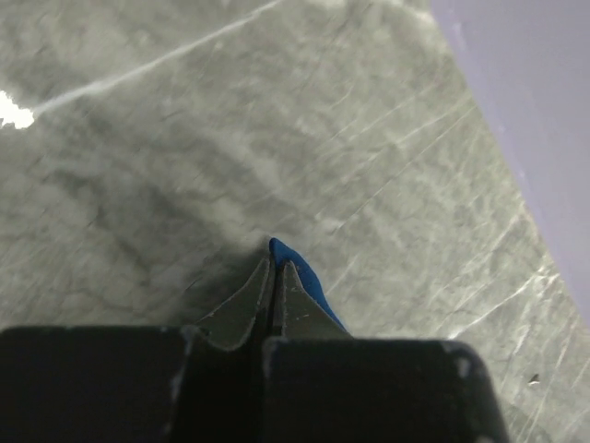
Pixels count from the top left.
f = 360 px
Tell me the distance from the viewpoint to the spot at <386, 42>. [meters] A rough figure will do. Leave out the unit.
0.18
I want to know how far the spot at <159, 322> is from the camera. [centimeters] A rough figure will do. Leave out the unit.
14
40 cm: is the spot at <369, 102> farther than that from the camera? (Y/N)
N
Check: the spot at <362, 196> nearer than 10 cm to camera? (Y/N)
N
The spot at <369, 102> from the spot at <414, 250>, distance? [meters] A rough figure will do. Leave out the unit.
0.09
